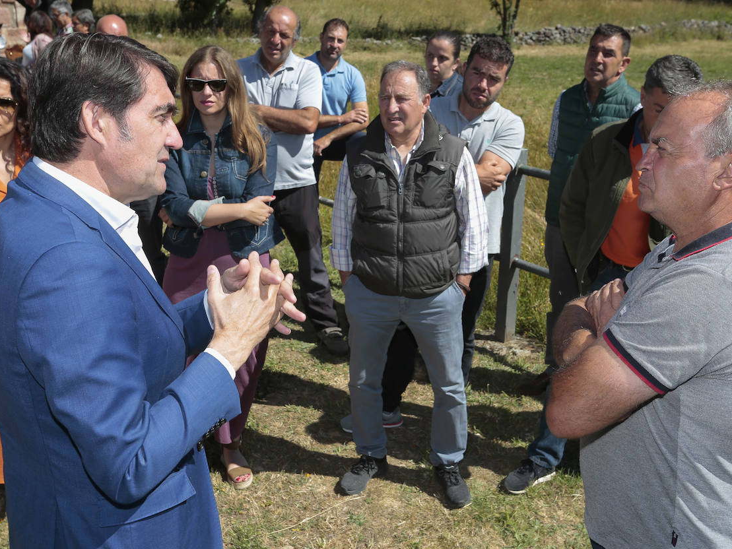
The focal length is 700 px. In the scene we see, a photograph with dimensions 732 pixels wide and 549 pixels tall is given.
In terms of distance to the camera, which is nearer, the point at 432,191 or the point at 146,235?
the point at 432,191

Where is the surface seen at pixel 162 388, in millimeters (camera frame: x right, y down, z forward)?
(-539, 302, 1878)

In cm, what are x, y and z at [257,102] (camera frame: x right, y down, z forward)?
(-84, -134, 549)

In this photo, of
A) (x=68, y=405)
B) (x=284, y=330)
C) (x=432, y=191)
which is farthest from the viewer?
(x=432, y=191)

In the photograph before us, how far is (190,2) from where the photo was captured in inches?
1214

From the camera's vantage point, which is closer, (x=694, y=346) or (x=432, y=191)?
(x=694, y=346)

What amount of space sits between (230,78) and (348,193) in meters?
0.91

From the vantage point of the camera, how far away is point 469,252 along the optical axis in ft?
12.5

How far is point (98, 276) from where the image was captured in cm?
159

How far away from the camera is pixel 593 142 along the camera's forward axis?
3.91 metres

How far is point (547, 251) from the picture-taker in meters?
4.80

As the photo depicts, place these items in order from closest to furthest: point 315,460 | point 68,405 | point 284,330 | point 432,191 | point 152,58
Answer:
point 68,405, point 152,58, point 284,330, point 432,191, point 315,460

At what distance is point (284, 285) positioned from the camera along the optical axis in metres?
2.15

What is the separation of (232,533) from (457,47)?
3976mm

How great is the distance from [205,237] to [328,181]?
14.7ft

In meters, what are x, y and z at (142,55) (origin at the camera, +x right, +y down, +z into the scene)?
(-0.58, -0.57, 1.83)

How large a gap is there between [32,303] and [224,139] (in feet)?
8.35

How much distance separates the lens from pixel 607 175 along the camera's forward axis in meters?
3.80

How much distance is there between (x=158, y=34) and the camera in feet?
88.5

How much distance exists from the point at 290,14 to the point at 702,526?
4771 millimetres

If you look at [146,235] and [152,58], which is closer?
[152,58]

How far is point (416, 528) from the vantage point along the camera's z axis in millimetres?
3782

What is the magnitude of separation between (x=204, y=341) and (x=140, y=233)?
3.50 meters
